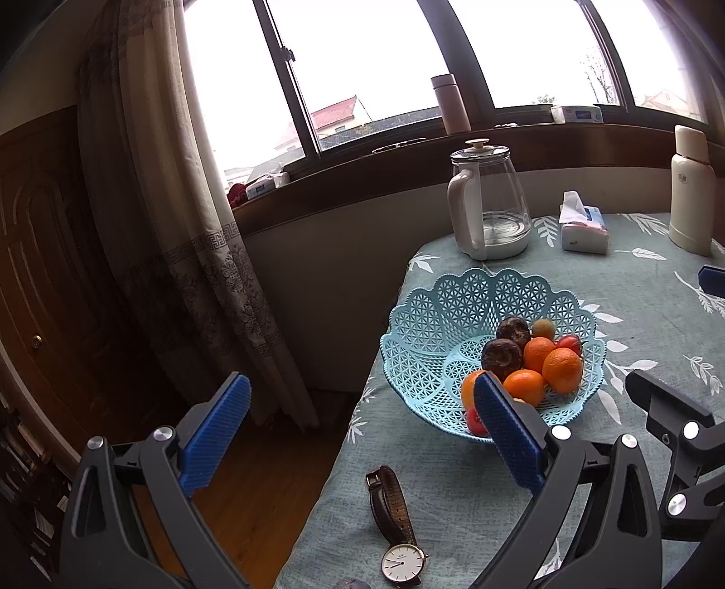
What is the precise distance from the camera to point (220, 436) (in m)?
0.081

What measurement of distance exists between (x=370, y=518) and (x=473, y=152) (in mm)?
506

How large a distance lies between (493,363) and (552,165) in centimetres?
58.4

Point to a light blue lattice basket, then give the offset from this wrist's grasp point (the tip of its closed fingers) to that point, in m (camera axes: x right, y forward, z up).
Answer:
(435, 317), offset (0.086, 0.177, 0.011)

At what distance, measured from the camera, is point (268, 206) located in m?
0.815

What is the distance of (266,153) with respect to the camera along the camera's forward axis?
34.38 inches

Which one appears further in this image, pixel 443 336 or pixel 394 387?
pixel 443 336

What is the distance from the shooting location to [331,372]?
1106 millimetres

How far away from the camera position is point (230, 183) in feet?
3.220

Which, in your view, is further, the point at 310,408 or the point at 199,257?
the point at 310,408

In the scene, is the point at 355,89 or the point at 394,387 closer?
the point at 394,387

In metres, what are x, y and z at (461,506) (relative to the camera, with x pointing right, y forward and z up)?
(0.073, 0.149, -0.151)

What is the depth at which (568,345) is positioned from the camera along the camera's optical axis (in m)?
0.198

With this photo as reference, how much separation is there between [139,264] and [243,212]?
600 mm

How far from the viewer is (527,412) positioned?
76mm

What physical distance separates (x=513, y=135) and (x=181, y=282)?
1.108 m

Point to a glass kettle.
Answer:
[490, 204]

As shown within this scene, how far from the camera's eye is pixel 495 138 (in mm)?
529

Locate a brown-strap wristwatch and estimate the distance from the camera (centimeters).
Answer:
(397,521), 14.7 centimeters

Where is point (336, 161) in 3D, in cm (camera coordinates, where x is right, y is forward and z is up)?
(-7.1, 79.6, 42.2)
